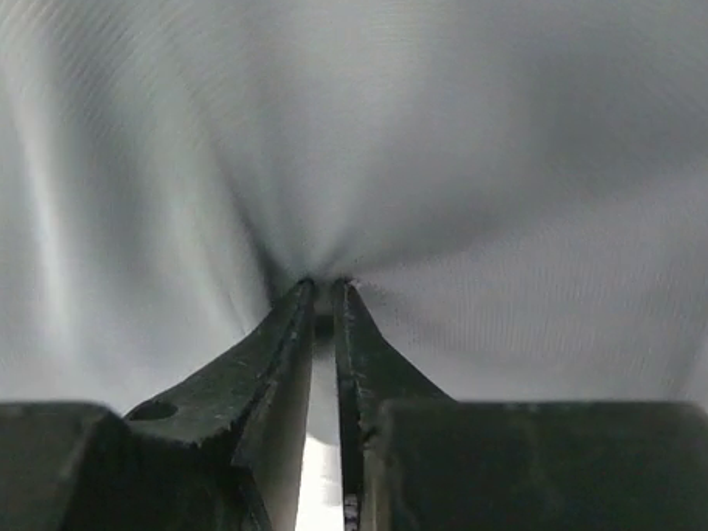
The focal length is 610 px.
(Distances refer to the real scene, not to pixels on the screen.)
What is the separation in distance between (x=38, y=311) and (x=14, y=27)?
0.086 m

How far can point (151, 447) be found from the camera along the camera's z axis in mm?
44

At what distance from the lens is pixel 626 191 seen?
0.431 ft

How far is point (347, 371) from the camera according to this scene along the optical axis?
9.4cm

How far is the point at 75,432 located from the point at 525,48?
0.349ft

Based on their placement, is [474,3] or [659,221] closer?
[474,3]

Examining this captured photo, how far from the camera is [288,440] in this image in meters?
0.109

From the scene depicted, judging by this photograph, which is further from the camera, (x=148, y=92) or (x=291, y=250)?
(x=291, y=250)

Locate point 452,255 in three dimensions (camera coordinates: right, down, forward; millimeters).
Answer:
(24, -3, 151)

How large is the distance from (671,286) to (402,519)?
0.137m

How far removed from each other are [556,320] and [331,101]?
8.2cm

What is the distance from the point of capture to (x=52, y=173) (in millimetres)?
149

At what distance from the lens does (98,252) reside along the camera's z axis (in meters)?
0.165

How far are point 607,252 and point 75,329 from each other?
150 millimetres

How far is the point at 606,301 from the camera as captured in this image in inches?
6.04

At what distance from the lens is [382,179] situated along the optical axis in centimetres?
13.9

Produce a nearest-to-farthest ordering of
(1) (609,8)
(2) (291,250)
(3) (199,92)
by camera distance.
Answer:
(1) (609,8) < (3) (199,92) < (2) (291,250)

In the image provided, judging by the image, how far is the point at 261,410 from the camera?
0.081 meters

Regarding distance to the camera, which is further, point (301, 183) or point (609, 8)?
point (301, 183)

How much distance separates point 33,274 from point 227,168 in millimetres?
70

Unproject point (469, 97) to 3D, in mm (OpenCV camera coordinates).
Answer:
(23, -34, 122)

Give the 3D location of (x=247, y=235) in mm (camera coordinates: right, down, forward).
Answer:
(-27, -8, 157)

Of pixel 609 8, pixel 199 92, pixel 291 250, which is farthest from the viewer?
pixel 291 250
